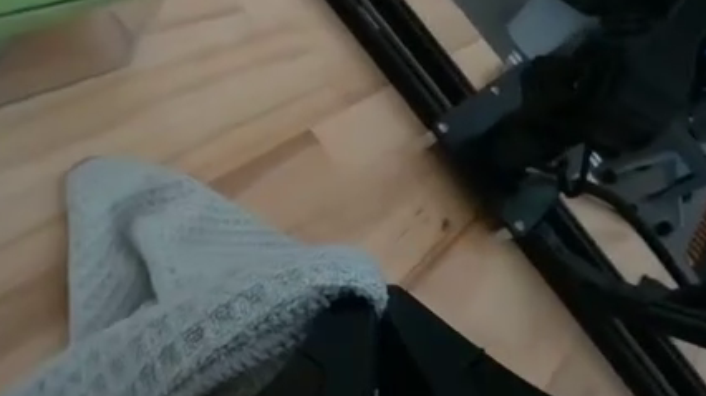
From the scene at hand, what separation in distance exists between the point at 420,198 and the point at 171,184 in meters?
0.214

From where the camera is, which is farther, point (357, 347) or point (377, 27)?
point (377, 27)

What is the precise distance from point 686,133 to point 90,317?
2.487 meters

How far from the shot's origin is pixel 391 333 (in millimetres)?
85

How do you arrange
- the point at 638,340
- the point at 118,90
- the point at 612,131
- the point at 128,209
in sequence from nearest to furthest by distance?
1. the point at 128,209
2. the point at 118,90
3. the point at 612,131
4. the point at 638,340

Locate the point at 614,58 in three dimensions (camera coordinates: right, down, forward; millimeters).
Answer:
(178, -95, 378)

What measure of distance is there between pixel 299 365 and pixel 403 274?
1.111 feet

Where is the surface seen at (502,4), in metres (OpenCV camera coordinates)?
(0.747, -0.969, 2.763)

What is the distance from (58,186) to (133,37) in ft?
0.420

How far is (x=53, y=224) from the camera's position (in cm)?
28.4

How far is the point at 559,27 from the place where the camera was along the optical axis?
2556 mm

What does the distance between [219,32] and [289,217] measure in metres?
0.159

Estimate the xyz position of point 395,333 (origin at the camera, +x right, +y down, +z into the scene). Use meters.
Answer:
(0.007, 0.021, 0.084)

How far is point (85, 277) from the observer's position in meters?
0.268

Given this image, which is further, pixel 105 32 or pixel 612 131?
pixel 612 131

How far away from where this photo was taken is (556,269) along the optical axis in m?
0.480

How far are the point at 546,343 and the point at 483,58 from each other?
12.53 inches

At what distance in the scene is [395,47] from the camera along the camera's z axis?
504mm

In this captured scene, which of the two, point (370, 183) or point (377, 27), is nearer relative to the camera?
point (370, 183)

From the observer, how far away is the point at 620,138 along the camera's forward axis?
401 millimetres

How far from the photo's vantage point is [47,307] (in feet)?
0.866

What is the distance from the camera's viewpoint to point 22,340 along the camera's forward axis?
251 millimetres

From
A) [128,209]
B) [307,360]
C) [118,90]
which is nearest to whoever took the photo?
[307,360]
